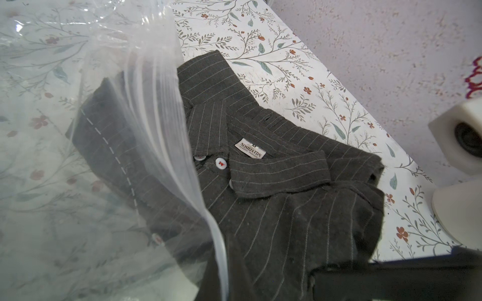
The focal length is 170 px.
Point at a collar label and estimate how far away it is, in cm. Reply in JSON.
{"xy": [245, 145], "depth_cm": 21.3}
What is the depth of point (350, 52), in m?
0.390
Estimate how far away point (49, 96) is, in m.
0.199
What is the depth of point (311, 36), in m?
0.447
